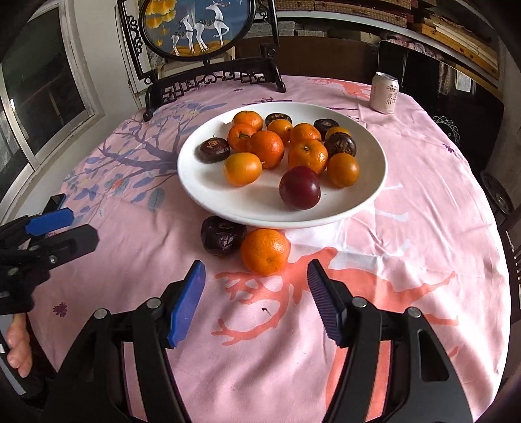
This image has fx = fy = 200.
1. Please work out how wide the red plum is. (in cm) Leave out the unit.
3.7
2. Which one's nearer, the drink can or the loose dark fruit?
loose dark fruit
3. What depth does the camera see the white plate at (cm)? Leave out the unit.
21.7
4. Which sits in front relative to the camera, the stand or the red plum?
red plum
